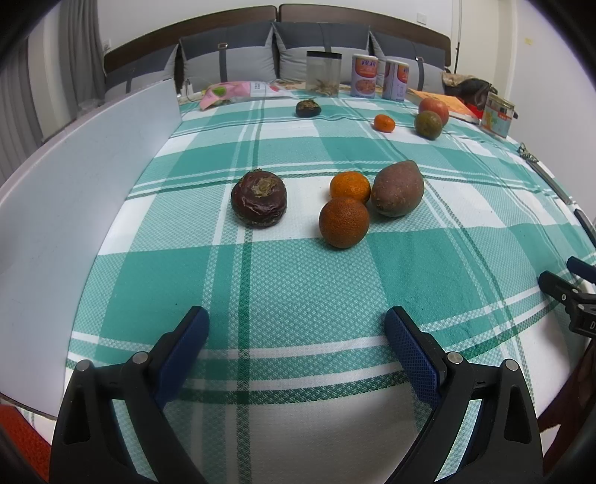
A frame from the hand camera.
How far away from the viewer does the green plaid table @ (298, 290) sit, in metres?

About 0.125 metres

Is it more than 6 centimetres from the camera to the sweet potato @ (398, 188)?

Yep

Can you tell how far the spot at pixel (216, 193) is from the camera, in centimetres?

About 19.0 centimetres

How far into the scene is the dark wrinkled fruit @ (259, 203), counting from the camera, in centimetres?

About 14.9 centimetres

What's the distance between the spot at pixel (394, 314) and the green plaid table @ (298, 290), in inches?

About 2.1 inches

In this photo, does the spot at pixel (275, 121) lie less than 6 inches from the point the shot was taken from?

Nope

